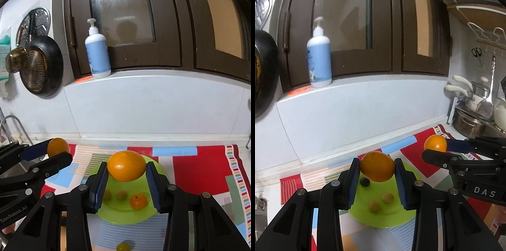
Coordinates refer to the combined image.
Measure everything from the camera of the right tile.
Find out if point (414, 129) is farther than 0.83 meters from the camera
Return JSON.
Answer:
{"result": false}
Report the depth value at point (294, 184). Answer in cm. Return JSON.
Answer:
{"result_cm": 25.6}
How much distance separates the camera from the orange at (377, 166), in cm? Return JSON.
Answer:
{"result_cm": 10.1}
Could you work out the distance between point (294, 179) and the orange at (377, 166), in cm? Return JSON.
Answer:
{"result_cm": 34.0}
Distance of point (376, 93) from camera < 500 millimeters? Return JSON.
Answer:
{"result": true}
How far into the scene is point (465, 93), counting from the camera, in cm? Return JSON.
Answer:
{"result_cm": 44.5}
